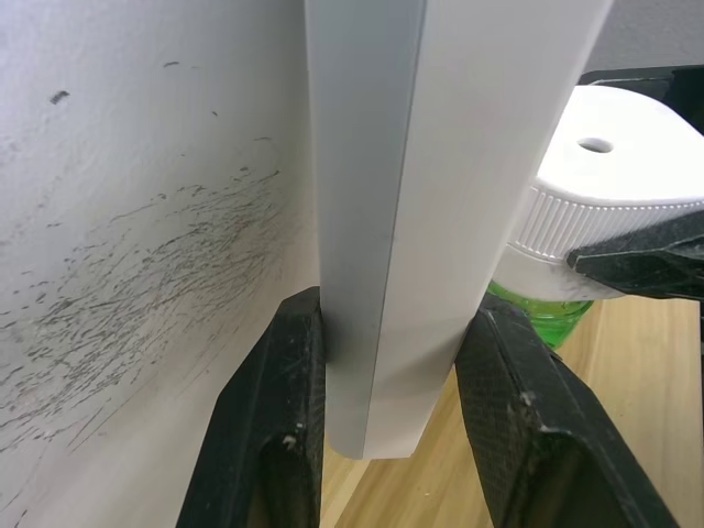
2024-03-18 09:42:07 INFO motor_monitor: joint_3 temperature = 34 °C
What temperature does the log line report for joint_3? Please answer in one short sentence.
The log line reports a temperature of 34 °C for joint_3.
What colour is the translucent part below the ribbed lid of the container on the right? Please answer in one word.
Green
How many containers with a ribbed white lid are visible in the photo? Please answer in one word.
One
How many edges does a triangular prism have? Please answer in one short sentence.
A triangular prism has nine edges.
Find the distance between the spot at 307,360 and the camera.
~6.9 centimetres
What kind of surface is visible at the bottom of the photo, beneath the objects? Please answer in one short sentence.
The surface is light-coloured wood or has a wood-grain finish.
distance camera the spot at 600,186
~10.1 centimetres
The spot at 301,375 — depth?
~6.6 centimetres
